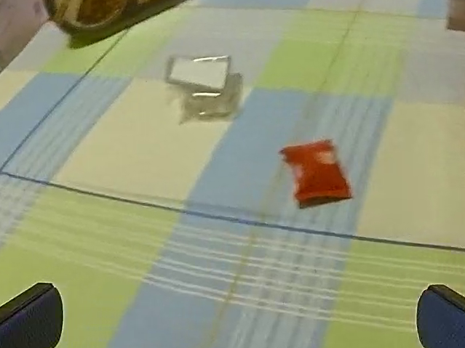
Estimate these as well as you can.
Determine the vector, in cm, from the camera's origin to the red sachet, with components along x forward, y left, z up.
44.4, -6.3, -1.0
